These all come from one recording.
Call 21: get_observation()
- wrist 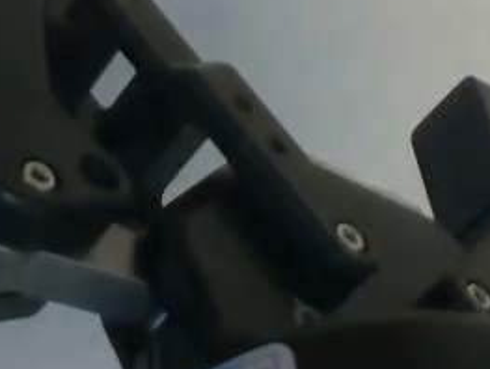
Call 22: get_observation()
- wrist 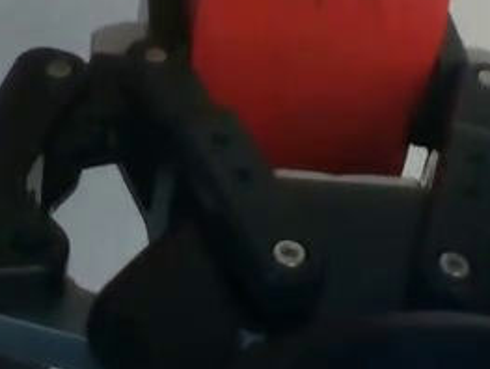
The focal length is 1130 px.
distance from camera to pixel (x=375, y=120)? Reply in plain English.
Approximately 198 mm.
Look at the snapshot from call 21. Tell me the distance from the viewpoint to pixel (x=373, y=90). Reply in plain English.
Close to 416 mm.
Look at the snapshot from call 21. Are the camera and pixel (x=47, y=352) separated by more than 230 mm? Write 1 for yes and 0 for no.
1
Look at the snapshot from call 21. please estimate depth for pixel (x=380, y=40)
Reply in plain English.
Close to 401 mm.
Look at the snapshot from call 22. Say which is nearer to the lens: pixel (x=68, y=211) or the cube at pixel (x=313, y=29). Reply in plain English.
That would be the cube at pixel (x=313, y=29).
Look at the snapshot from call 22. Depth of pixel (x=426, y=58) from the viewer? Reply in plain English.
I'd estimate 192 mm.
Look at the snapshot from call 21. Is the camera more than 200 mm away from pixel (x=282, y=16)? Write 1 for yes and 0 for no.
1
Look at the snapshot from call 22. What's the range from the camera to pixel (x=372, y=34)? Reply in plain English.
It's 188 mm away.
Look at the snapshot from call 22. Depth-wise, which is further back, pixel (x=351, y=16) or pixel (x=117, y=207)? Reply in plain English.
My answer is pixel (x=117, y=207).
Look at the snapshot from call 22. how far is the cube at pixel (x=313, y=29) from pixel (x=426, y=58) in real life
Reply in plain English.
Looks like 20 mm.
